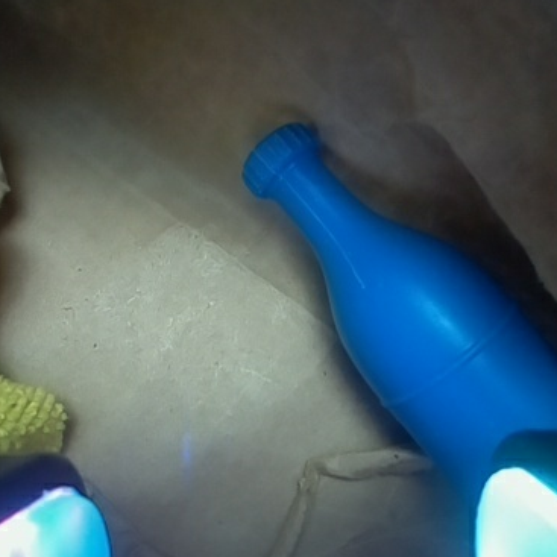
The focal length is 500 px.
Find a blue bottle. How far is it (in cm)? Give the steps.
Pixel: (440, 342)
Edges: (349, 352), (465, 258)
Span in pixels = sqrt((465 - 349)**2 + (352 - 258)**2) = 149 px
Real span ~ 3.0 cm
Distance = focal length * real span / span in pixels = 500 * 3.0 / 149 = 10.1 cm
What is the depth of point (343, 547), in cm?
11.5
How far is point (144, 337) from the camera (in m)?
0.116
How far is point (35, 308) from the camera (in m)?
0.114
